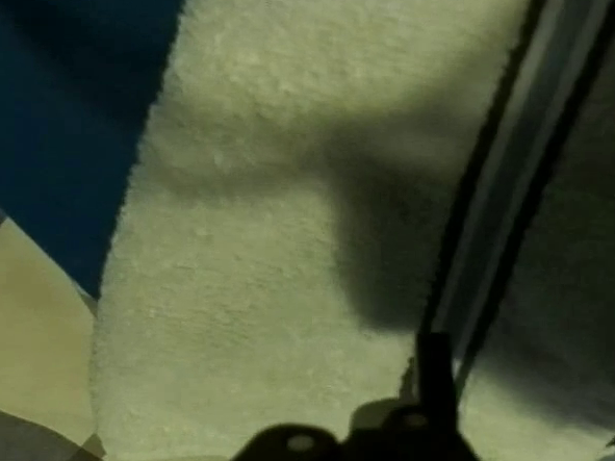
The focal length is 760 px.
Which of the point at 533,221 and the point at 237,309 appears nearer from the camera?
the point at 533,221

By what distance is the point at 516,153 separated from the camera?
13.9 centimetres

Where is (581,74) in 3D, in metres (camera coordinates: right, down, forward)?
(0.046, -0.026, 0.126)

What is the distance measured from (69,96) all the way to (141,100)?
2.0 cm

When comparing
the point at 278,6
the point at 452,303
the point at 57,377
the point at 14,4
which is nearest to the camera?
the point at 278,6

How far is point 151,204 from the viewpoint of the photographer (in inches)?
6.67

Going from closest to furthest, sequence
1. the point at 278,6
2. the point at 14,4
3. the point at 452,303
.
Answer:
the point at 278,6 < the point at 452,303 < the point at 14,4

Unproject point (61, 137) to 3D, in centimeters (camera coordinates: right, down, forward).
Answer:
(-6.3, -2.4, 21.3)

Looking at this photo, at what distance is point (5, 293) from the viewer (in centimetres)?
27.7

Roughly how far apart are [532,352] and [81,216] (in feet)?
0.434

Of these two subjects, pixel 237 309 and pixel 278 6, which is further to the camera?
pixel 237 309

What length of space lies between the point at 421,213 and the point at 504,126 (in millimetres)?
27

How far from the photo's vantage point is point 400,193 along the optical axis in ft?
0.505

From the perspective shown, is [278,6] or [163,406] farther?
[163,406]

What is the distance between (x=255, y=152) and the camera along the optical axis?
0.156 metres

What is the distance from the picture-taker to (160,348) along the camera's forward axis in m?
0.196

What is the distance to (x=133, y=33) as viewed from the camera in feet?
0.613

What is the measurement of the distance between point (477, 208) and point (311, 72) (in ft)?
0.135

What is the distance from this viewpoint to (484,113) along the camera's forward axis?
137 millimetres

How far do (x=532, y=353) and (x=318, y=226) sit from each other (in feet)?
0.183

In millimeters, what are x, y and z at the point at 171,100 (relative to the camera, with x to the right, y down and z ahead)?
(-25, -25, 153)

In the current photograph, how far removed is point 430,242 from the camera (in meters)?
0.159

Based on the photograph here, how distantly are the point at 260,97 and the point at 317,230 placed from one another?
0.107 feet
